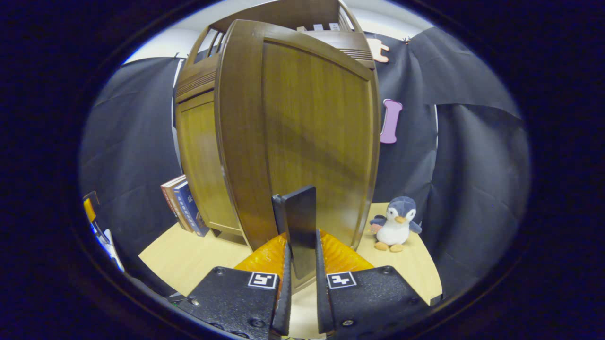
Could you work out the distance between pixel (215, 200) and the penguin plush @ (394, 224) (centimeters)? 58 cm
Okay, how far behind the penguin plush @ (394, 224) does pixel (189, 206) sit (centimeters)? 7 cm
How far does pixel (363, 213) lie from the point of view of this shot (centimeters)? 34 cm
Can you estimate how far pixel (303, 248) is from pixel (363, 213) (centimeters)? 26 cm
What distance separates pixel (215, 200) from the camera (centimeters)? 42 cm
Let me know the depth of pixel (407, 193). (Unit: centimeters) 81 cm
